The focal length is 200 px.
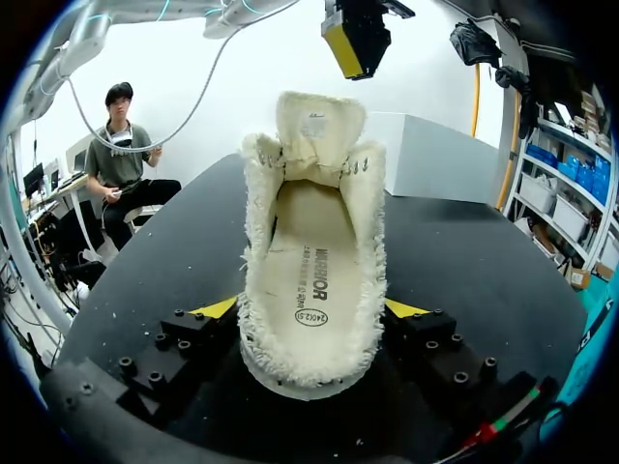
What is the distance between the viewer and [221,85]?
1.102 m

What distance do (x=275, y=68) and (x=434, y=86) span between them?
1228mm

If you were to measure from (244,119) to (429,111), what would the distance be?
143.1 cm

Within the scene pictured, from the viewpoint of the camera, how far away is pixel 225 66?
1014mm

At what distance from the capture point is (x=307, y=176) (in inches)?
6.70

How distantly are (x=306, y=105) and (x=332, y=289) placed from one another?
134 mm

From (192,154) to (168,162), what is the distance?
270mm

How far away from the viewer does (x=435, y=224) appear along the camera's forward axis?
0.810 ft

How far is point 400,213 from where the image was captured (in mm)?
271

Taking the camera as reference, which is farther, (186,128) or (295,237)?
(186,128)

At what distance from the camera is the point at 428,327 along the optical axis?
0.208ft

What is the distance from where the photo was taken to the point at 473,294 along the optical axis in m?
0.136

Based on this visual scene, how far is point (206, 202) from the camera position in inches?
10.74

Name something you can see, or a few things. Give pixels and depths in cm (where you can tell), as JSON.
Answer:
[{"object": "shoe", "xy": [309, 243]}, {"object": "insole", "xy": [308, 280], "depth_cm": 12.0}]

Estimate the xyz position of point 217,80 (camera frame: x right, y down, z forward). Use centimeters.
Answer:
(-68.5, -109.3, 107.1)

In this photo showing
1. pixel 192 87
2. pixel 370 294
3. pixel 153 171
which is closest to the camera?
pixel 370 294

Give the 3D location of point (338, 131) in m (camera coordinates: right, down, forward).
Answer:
(0.022, -0.077, 0.146)

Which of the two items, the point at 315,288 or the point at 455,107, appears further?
the point at 455,107
